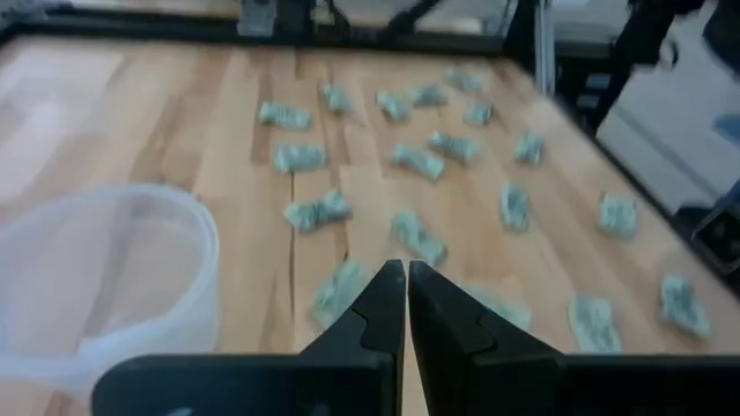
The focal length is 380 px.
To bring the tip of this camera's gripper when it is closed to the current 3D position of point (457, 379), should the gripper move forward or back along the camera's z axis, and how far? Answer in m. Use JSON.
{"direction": "back", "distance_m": 0.045}

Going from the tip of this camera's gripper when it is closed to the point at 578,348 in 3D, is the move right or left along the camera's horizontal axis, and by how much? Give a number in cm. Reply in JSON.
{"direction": "right", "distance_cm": 13.3}

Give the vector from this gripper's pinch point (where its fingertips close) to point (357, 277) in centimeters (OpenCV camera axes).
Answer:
(-2.1, 3.0, 16.7)

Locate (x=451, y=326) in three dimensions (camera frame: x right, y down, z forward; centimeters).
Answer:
(1.4, 2.1, 6.7)

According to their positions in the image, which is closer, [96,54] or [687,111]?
[96,54]

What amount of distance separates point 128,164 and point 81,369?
0.838 feet

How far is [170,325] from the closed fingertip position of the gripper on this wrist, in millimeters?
108

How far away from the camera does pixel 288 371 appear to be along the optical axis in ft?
0.113

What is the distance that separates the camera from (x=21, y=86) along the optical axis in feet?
1.337

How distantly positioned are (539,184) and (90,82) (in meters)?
0.518

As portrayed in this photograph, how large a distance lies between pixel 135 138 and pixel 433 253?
1.020ft

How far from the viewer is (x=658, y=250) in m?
0.339

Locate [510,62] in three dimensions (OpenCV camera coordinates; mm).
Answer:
(226, -245, 615)

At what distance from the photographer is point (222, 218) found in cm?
30.8

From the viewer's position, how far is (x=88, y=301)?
0.799ft

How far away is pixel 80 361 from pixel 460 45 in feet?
2.019

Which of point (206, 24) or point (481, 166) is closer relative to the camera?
point (481, 166)

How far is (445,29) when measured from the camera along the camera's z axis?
0.636 meters

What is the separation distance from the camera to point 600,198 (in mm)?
384

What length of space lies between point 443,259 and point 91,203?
237 mm

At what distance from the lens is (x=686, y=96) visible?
2.032 m

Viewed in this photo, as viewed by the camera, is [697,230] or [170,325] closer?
[170,325]

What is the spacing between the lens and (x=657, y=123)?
2177 mm

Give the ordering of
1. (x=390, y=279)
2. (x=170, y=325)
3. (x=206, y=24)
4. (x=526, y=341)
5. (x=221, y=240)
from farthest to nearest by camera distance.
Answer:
1. (x=206, y=24)
2. (x=221, y=240)
3. (x=170, y=325)
4. (x=390, y=279)
5. (x=526, y=341)

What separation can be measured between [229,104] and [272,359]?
17.55 inches

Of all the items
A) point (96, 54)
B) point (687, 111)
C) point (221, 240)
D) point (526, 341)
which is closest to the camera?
point (526, 341)

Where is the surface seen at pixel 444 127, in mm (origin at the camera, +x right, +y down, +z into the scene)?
(85, -100, 449)
